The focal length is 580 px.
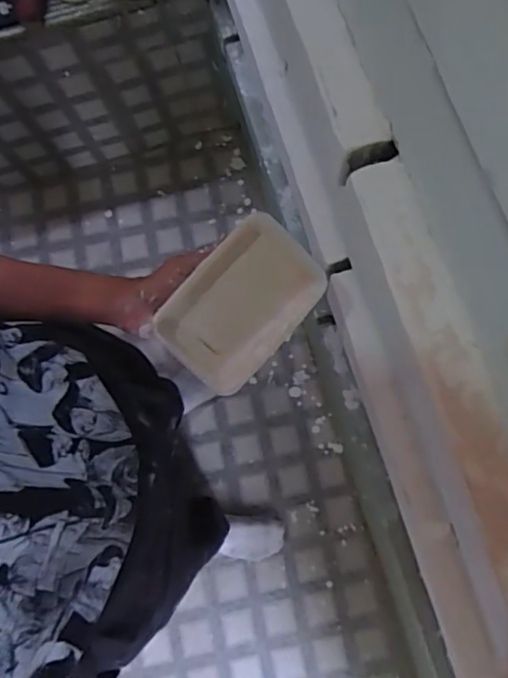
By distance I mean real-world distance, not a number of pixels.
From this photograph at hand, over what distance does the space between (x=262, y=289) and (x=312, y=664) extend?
3.821 ft

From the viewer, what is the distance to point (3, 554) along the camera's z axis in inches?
13.24

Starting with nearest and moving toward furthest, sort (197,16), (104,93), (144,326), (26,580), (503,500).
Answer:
(26,580) → (503,500) → (144,326) → (197,16) → (104,93)

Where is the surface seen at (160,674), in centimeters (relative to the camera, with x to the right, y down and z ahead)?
(-21.6, 78.3, 144.2)

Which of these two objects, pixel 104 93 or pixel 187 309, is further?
pixel 104 93

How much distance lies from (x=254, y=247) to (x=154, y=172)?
1.112 meters

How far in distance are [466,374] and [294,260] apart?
0.842 feet

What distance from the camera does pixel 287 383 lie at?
60.90 inches

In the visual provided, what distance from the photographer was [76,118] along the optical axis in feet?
4.604

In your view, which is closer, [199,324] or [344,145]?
[344,145]

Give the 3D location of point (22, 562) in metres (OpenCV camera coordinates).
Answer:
(-0.136, 0.131, 0.362)

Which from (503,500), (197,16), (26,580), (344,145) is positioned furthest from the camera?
(197,16)

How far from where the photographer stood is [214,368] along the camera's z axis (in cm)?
61.2

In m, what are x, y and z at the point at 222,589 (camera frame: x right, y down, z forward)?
(-0.073, 0.601, 1.463)

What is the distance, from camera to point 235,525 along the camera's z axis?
4.806 feet

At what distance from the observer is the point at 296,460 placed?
1514mm

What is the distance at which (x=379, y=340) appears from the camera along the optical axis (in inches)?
28.63

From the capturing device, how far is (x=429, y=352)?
0.436 meters

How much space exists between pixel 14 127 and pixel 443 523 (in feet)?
4.107

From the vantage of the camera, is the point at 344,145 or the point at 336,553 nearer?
the point at 344,145

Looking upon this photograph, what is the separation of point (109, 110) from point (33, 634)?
1.306 metres

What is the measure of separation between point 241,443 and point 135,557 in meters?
0.998

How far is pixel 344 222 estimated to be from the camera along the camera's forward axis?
2.509 ft
